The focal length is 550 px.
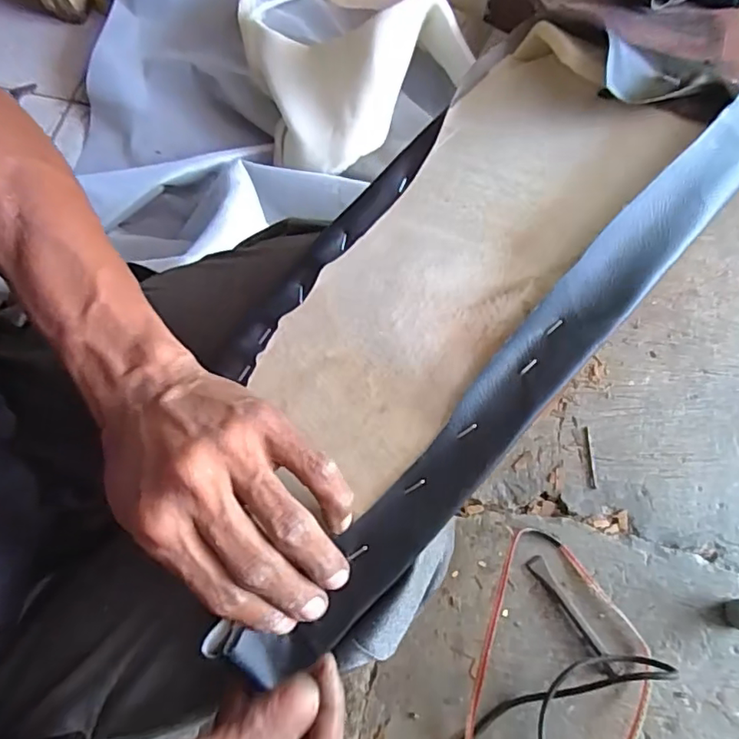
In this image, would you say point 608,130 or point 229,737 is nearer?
point 229,737

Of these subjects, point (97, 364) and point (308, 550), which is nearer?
point (308, 550)

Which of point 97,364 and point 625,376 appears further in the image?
point 625,376

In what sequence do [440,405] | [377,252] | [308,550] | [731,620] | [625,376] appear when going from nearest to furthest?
[308,550], [440,405], [377,252], [731,620], [625,376]

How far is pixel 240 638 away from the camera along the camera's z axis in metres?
0.284

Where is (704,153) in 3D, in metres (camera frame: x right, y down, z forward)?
(0.176, -0.113, 0.276)

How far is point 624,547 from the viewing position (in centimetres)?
62.3

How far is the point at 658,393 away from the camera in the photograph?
0.681 metres

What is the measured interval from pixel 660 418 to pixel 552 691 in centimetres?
33.7

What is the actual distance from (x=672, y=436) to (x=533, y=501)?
194 millimetres

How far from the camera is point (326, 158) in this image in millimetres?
682

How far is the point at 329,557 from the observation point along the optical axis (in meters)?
0.268

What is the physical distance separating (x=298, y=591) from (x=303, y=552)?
0.025 metres

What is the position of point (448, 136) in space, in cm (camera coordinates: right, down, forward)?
(4.8, -14.1, 32.8)

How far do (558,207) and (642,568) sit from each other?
1.604 ft

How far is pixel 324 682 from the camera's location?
11.31 inches

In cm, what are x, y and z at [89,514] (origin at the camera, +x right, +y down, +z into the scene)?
(-20.5, 10.7, 43.1)

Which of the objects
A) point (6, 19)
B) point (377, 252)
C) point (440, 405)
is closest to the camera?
point (440, 405)

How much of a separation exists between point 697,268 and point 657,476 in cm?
30.1

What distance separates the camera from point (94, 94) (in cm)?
78.8

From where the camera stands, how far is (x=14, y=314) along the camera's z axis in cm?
44.1

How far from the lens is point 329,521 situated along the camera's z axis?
0.276m

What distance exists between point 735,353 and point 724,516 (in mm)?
214
